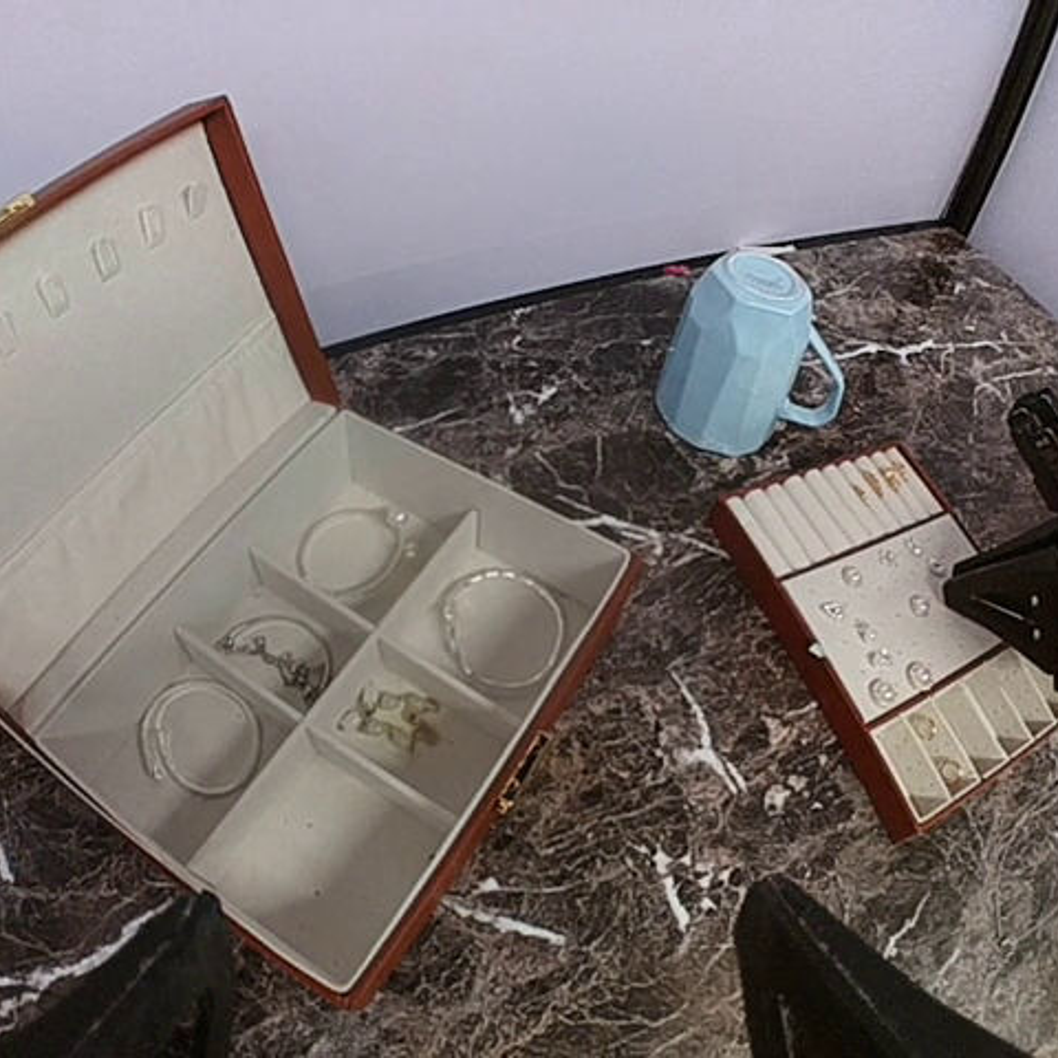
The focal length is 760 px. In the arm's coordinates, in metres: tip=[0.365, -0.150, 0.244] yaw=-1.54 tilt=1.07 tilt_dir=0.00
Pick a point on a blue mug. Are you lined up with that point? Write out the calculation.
Blue mug: pixel (746, 331)
Where the gripper would land if lowered straight down: (455, 999)
Gap right in the picture ≈ 0.157 m
Gap up in the picture ≈ 0.311 m
Picture right, in the arm's axes = (cos(yaw), sin(yaw)) = (cos(-1.54), sin(-1.54)) = (0.031, -1.000)
Picture up, in the arm's axes = (-sin(yaw), cos(yaw)) = (1.000, 0.031)
Move = gap right × picture right + gap up × picture up = 0.157 × (0.031, -1.000) + 0.311 × (1.000, 0.031) = (0.316, -0.147) m
Goal = tip + move = (0.365, -0.150) + (0.316, -0.147) = (0.681, -0.297) m
Distance to move = √(0.316² + (-0.147)²) = 0.349 m
Lined up (within 0.02 m)? 0.349 ≥ 0.02, so no
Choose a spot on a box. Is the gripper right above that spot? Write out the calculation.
Box: pixel (285, 640)
Where the gripper would land if lowered straight down: (455, 999)
Gap right in the picture ≈ -0.086 m
Gap up in the picture ≈ 0.169 m
Picture right, in the arm's axes = (cos(yaw), sin(yaw)) = (cos(-1.54), sin(-1.54)) = (0.031, -1.000)
Picture up, in the arm's axes = (-sin(yaw), cos(yaw)) = (1.000, 0.031)
Move = gap right × picture right + gap up × picture up = -0.086 × (0.031, -1.000) + 0.169 × (1.000, 0.031) = (0.166, 0.091) m
Goal = tip + move = (0.365, -0.150) + (0.166, 0.091) = (0.531, -0.059) m
Distance to move = √(0.166² + 0.091²) = 0.189 m
Lined up (within 0.02 m)? 0.189 ≥ 0.02, so no
